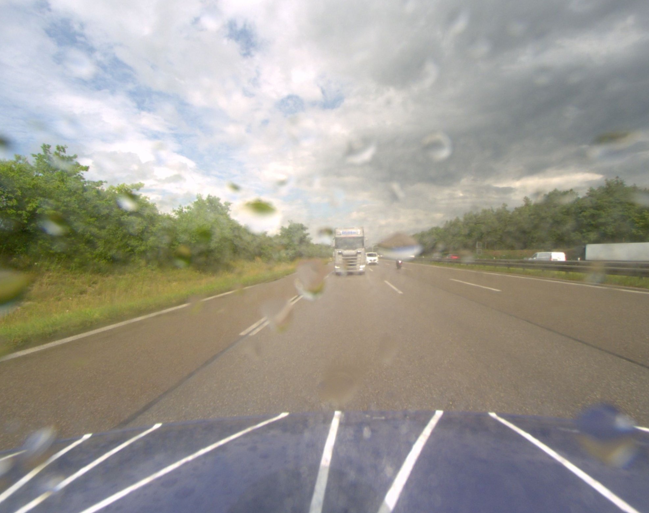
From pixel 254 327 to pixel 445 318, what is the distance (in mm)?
4690

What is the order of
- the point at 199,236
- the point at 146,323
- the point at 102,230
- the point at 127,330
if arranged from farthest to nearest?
the point at 199,236 → the point at 102,230 → the point at 146,323 → the point at 127,330

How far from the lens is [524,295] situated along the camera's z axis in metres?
10.7

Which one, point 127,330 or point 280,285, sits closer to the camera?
point 127,330

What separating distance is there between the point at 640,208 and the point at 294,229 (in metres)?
64.1

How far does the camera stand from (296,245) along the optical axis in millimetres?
60778

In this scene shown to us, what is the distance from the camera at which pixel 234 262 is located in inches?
1346

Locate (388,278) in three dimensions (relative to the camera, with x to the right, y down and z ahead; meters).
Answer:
(4.52, 1.51, 20.70)

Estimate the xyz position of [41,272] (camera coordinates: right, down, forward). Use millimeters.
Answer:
(-12439, 697, 13851)

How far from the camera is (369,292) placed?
13311mm

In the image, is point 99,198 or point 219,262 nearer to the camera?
point 99,198

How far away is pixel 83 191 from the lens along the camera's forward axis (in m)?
18.0

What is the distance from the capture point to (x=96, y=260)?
1622 cm

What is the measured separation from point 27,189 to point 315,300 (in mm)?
13750

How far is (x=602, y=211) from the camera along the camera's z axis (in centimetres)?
5541

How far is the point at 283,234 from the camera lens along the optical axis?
6299 centimetres

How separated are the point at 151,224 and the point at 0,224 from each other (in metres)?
6.75

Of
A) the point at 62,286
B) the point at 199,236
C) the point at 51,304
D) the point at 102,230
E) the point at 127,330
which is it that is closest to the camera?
the point at 127,330

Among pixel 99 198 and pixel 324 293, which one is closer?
pixel 324 293

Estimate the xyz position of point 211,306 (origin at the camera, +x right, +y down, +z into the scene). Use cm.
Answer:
(-393, 175, 1070)

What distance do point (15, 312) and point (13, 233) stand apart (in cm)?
509

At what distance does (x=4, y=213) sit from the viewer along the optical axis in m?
13.8

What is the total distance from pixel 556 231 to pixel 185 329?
8130 centimetres
